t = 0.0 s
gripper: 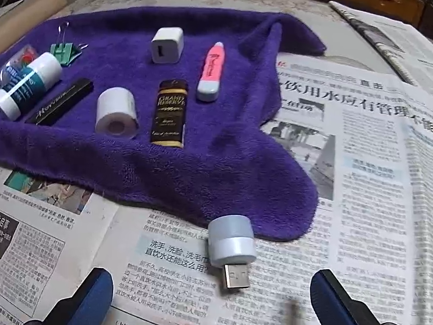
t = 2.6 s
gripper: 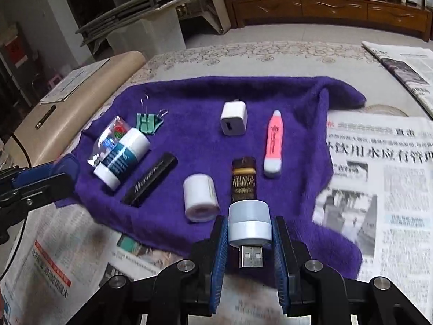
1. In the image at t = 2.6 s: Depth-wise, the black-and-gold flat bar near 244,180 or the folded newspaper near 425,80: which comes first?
black-and-gold flat bar
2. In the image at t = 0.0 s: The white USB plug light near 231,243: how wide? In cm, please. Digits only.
2.3
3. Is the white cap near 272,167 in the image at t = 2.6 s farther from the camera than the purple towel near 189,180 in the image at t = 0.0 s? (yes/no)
Yes.
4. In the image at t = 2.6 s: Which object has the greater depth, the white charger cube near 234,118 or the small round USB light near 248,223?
white charger cube
